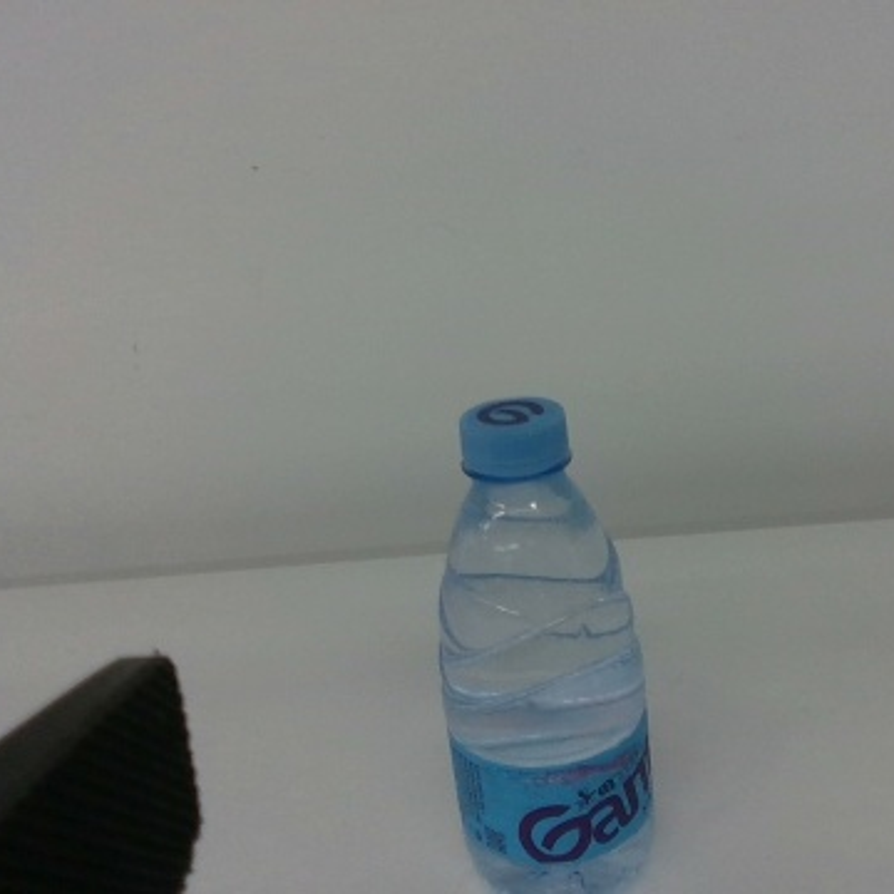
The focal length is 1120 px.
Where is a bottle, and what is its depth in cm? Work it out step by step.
Location: (545, 684)
Edge pixels: (439, 655), (637, 639)
Span in pixels = √((637 - 439)² + (655 - 639)²) = 199 px
True span ≈ 6.0 cm
Depth = focal length × true span / span in pixels = 1120 × 6.0 / 199 = 33.8 cm
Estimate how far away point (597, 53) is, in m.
0.555
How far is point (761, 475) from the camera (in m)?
0.644
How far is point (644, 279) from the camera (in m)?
0.599
